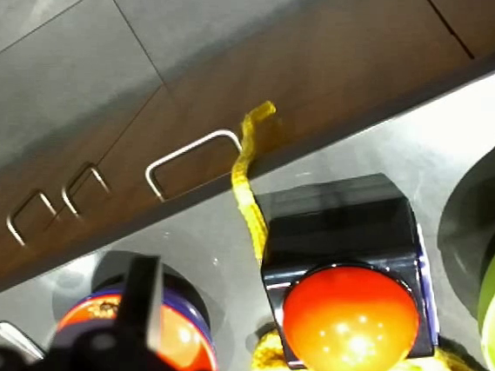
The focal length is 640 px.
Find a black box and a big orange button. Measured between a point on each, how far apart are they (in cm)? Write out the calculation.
Black box: at (334, 224), depth ~ 47.3 cm
Big orange button: at (351, 322), depth ~ 40.7 cm
Gap across the image ~ 6.2 cm
Depth gap = 47.3 - 40.7 = 6.6 cm
Straight-line distance = sqrt(gap across the image**2 + depth gap**2) = sqrt(6.2**2 + 6.6**2) = 9.1 cm
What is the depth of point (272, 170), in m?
0.491
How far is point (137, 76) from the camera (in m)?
1.465
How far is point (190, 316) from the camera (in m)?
0.517
